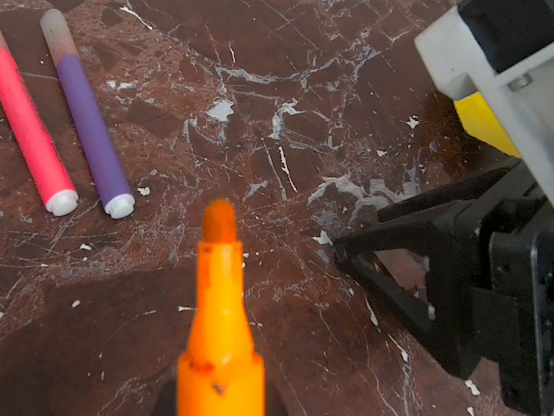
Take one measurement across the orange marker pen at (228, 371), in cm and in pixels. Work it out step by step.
Physical size ≈ 1.4 cm
Edges: (177, 371), (264, 371)
Size in the image = 264 - 177 = 87 px
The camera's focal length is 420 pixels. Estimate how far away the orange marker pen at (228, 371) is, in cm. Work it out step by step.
Distance from the camera = focal length * physical size / size in the image = 420 * 1.4 / 87 = 6.8 cm
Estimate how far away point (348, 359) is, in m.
0.213
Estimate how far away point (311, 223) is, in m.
0.248
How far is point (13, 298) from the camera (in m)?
0.183
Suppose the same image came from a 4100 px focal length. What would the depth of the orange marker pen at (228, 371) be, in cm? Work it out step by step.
Distance from the camera = focal length * physical size / size in the image = 4100 * 1.4 / 87 = 66.0 cm
